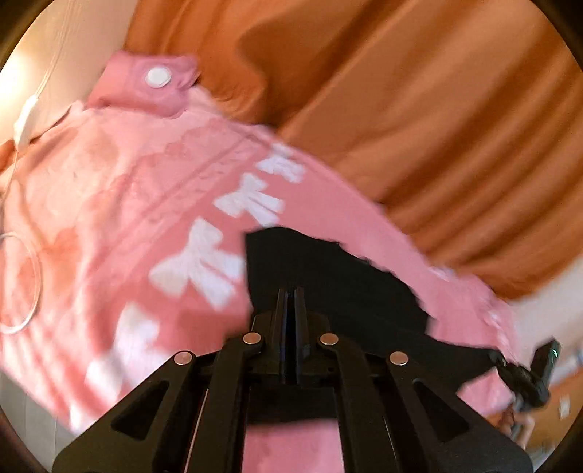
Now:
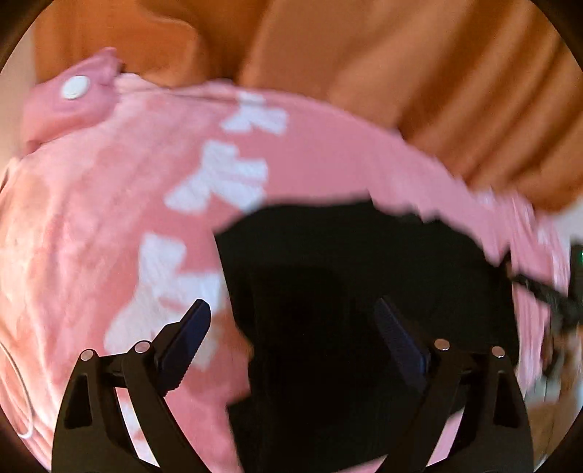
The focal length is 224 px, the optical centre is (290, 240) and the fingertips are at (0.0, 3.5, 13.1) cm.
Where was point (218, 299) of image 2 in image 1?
[239, 273]
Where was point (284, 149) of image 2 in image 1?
[297, 195]
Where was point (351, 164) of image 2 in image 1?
[337, 220]
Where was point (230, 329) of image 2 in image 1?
[242, 292]
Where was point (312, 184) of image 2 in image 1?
[308, 225]
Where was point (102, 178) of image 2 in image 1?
[168, 164]
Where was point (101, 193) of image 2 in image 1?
[167, 175]
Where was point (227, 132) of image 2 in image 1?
[261, 170]
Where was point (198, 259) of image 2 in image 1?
[230, 245]
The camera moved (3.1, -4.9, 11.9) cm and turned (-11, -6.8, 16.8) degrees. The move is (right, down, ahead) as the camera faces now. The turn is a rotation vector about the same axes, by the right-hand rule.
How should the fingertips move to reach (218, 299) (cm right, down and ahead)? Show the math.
Same point in image 1: (239, 273)
Lens distortion: small
Corrected for the turn = (239, 273) rotated by (11, 6.8, -16.8) degrees = (272, 239)
Shift in y = 239 - 299 = -60 px
Pixels from centre = 239 - 240 = -1 px
Depth = (focal length * move down - pixels from centre * move ahead) / shift = (224 * (-4.9) - (-1) * 11.9) / (-60) = (-1097.6 - (-11.9)) / (-60) = -1085.7 / (-60) = 18.1 cm
Right of the camera ~ -6.2 cm
Down from the camera ~ 5.1 cm
From the fingertips = (right, down, depth) - fingertips = (-6.2, 5.1, 18.1) - (0.0, 3.5, 13.1) = (-6.2, 1.6, 5.0) cm
Would closing now pinch that exact spot? no
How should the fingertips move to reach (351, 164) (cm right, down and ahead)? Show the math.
Same point in image 1: (337, 220)
Lens distortion: small
Corrected for the turn = (337, 220) rotated by (11, 6.8, -16.8) degrees = (353, 156)
Shift in y = 156 - 164 = -8 px, too small to triangulate
Depth by eye ~ 32.1 cm
Right of the camera ~ 9.3 cm
Down from the camera ~ -11.7 cm
From the fingertips = (right, down, depth) - fingertips = (9.3, -11.7, 32.1) - (0.0, 3.5, 13.1) = (9.3, -15.2, 19.0) cm
Would closing now pinch that exact spot? no
